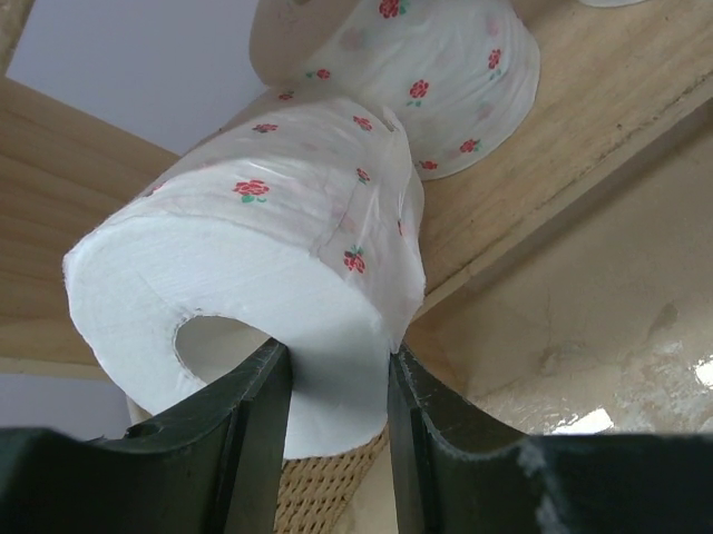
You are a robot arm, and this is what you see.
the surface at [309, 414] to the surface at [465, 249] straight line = 13.4 cm
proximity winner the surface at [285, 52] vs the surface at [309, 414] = the surface at [309, 414]
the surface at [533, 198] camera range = 21.7 cm
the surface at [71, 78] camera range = 44.1 cm
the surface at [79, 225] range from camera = 24.3 cm
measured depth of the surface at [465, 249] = 23.7 cm
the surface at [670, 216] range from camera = 36.1 cm
